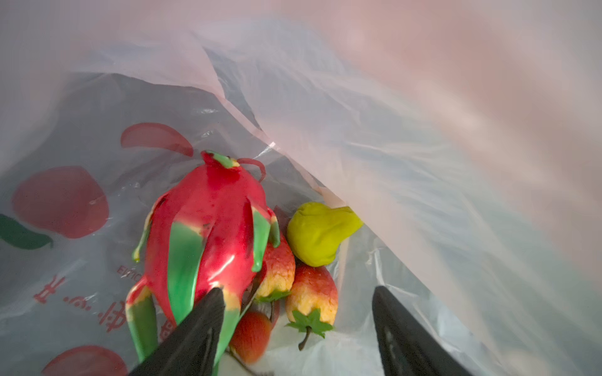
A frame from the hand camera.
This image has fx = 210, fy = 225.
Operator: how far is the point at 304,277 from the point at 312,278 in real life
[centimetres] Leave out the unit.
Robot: 0.8
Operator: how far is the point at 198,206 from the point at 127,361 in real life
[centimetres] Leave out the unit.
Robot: 13.9
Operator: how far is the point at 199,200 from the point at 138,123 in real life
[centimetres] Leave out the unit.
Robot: 12.0
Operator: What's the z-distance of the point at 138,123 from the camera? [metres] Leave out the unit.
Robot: 0.199
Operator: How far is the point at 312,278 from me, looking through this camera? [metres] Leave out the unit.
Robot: 0.216
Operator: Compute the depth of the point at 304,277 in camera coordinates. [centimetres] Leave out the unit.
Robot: 21.5
